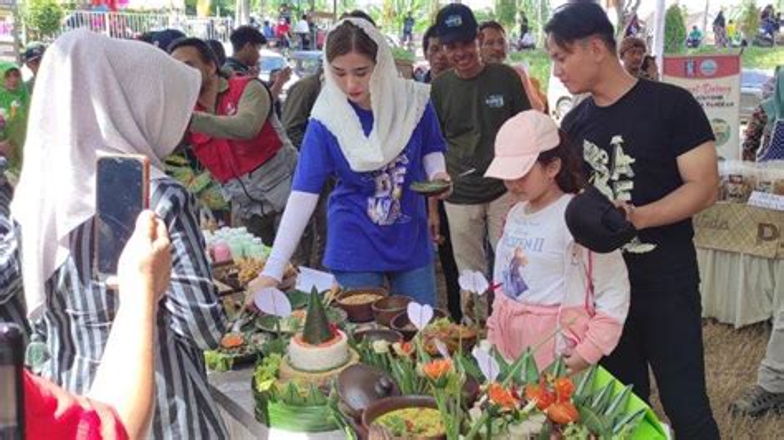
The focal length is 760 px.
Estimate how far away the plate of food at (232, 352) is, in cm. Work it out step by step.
Opposite edges: (204, 354), (264, 346)
Real size: about 15.5 cm
Size in the image = sqrt((264 - 204)^2 + (354 - 346)^2) = 61 px
Depth = focal length * real size / size in the image = 760 * 15.5 / 61 = 193.1 cm
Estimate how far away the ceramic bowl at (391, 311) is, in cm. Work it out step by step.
Opposite edges: (376, 322), (407, 297)
Real size: about 10.8 cm
Size in the image = sqrt((407 - 376)^2 + (322 - 297)^2) = 40 px
Depth = focal length * real size / size in the image = 760 * 10.8 / 40 = 205.2 cm
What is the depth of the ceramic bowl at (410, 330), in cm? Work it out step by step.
Opposite edges: (402, 337), (445, 310)
Real size: about 12.8 cm
Size in the image = sqrt((445 - 402)^2 + (337 - 310)^2) = 51 px
Depth = focal length * real size / size in the image = 760 * 12.8 / 51 = 190.7 cm
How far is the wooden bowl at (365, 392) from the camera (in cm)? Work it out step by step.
Opposite edges: (340, 403), (388, 372)
Real size: about 11.1 cm
Size in the image = sqrt((388 - 340)^2 + (403 - 372)^2) = 57 px
Depth = focal length * real size / size in the image = 760 * 11.1 / 57 = 148.0 cm
